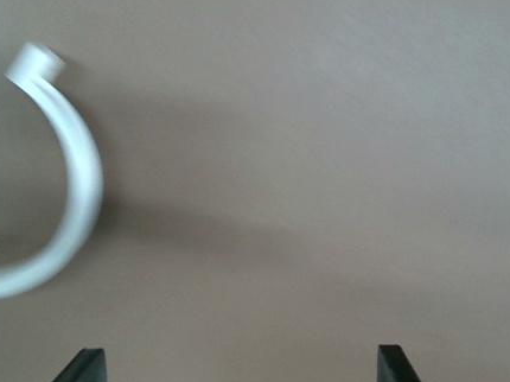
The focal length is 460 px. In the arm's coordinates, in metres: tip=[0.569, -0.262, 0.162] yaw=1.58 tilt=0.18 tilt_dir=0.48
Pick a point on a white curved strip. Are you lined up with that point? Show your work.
White curved strip: at (36, 65)
Going straight down, the gripper lands at: (238, 214)
Gap right in the image ~ -0.119 m
Gap up in the image ~ 0.105 m
Image right, in the arm's axes = (cos(yaw), sin(yaw)) = (cos(1.58), sin(1.58)) = (-0.009, 1.000)
Image up, in the arm's axes = (-sin(yaw), cos(yaw)) = (-1.000, -0.009)
Move = gap right * image right + gap up * image up = -0.119 * (-0.009, 1.000) + 0.105 * (-1.000, -0.009) = (-0.104, -0.120) m
Goal = tip + move = (0.569, -0.262) + (-0.104, -0.120) = (0.465, -0.382) m
Length of the move = sqrt((-0.104)**2 + (-0.120)**2) = 0.159 m
Lined up (within 0.02 m)? 0.159 >= 0.02, so no
